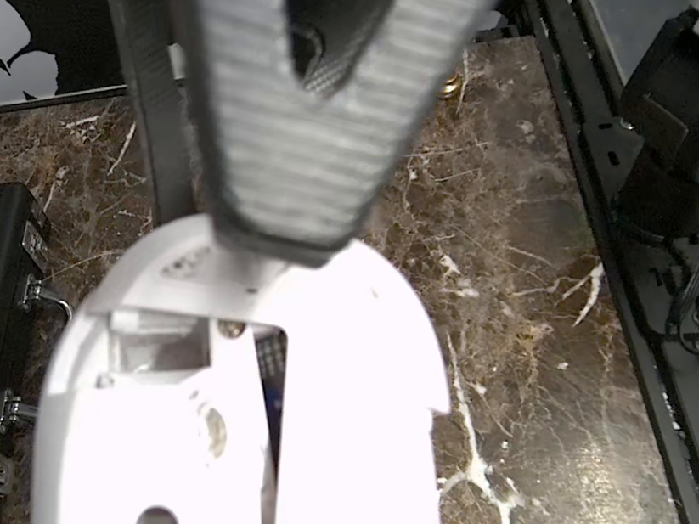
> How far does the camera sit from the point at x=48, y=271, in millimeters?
~504 millimeters
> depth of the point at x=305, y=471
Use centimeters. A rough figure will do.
~8 centimeters
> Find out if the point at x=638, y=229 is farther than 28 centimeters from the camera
yep
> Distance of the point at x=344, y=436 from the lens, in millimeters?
~79 millimeters
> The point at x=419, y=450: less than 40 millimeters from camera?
nope
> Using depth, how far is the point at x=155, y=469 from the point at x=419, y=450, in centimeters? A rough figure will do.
~4 centimeters
